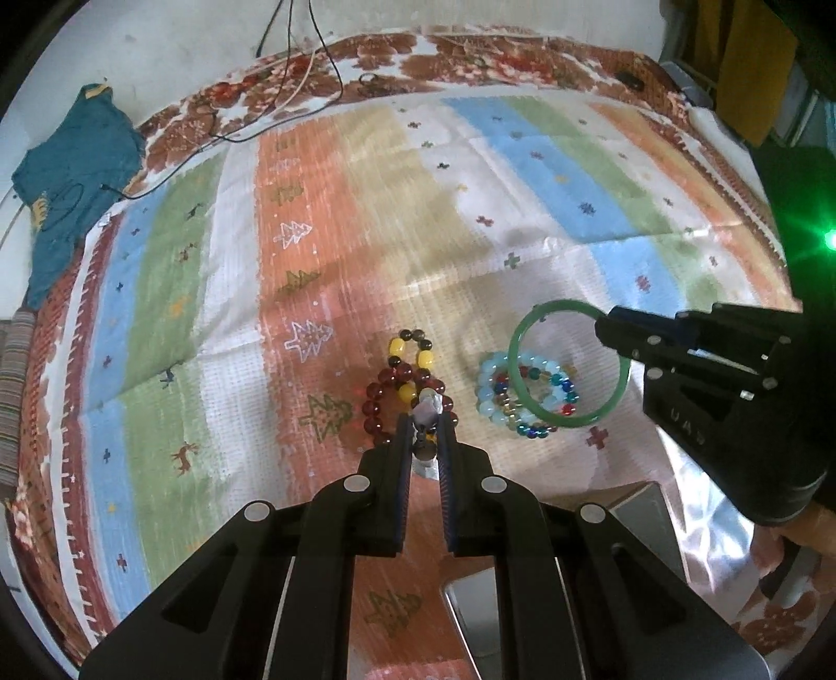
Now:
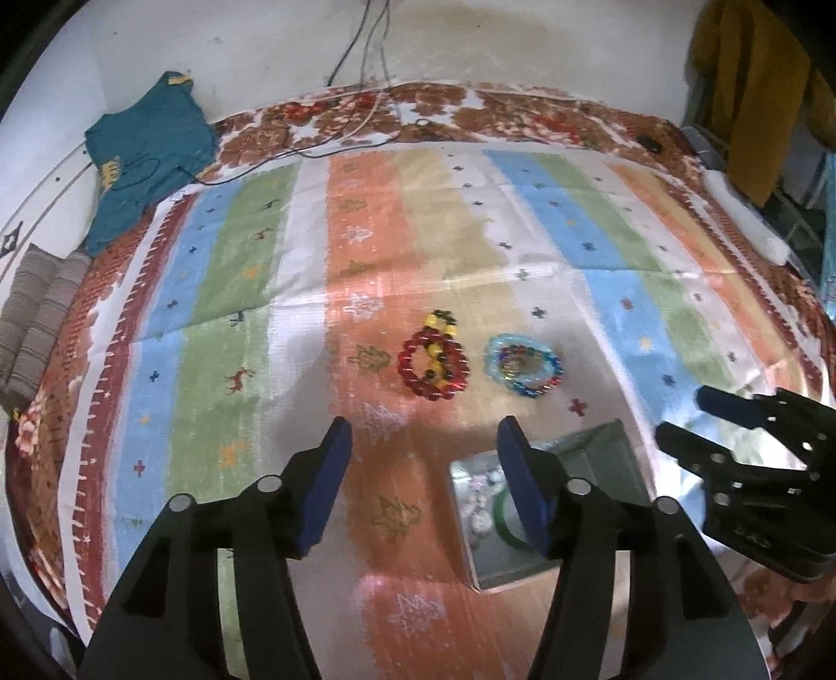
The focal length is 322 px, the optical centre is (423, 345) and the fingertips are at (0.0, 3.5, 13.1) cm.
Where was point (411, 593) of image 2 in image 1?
[423, 675]
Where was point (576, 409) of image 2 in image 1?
[594, 441]
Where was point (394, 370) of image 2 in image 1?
[360, 427]
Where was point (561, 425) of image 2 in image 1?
[579, 467]
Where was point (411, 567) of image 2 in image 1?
[418, 653]
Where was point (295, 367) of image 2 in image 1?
[241, 437]
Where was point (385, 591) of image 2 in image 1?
[395, 677]
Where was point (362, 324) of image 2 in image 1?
[311, 364]
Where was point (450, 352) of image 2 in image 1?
[429, 389]
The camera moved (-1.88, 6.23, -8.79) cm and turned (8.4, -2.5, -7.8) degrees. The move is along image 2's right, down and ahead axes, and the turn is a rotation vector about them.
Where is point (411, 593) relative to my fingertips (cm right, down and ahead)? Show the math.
Same point in image 1: (423, 675)
Lens distortion: too large to triangulate
Estimated depth ~ 18.8 cm
Right of the camera ~ -0.9 cm
Down from the camera ~ 18.5 cm
Offset = (right, down, depth) - fingertips = (-0.9, 18.5, 18.8) - (0.0, 3.5, 13.1) = (-0.9, 15.0, 5.7) cm
If I closed now, would that point be between the fingertips? no
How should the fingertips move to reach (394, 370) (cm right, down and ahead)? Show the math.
Same point in image 1: (360, 427)
Lens distortion: small
Without the rotation = (360, 427) rotated by (-8.4, 2.5, 7.8) degrees = (358, 470)
Parallax in y = 470 - 370 = 100 px
Pixels from centre = 470 - 345 = 125 px
Depth = (focal length * move down - pixels from centre * move ahead) / parallax = (322 * 6.23 - 125 * (-8.79)) / 100 = (2006.06 - (-1098.75)) / 100 = 3104.81 / 100 = 31.0 cm
Right of the camera = (x - centre x) * depth / focal length = (394 - 423) * 31.0 / 322 = -2.8 cm
Down from the camera = (y - centre y) * depth / focal length = (370 - 345) * 31.0 / 322 = 2.4 cm
Offset = (right, down, depth) - fingertips = (-2.8, 2.4, 31.0) - (0.0, 3.5, 13.1) = (-2.8, -1.1, 17.9) cm
If I closed now, would that point be between the fingertips? no
